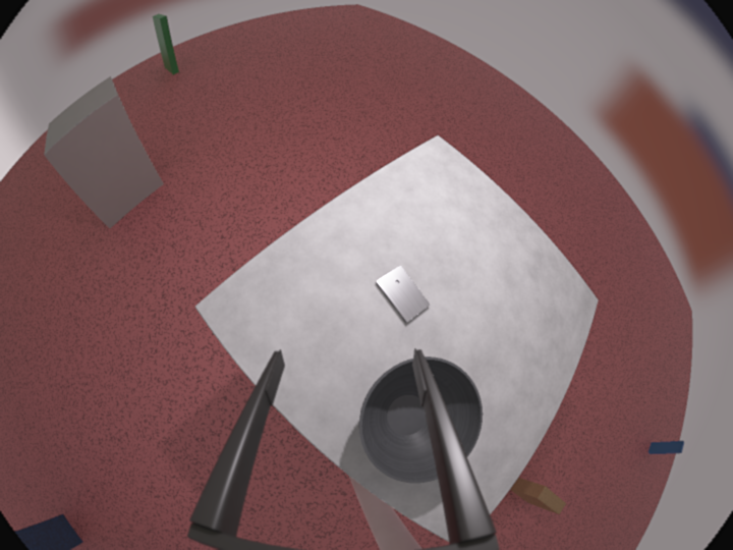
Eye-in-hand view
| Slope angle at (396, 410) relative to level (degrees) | 0 degrees |
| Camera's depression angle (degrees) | 66 degrees |
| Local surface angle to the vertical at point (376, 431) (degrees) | 43 degrees |
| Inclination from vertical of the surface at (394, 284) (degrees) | 87 degrees |
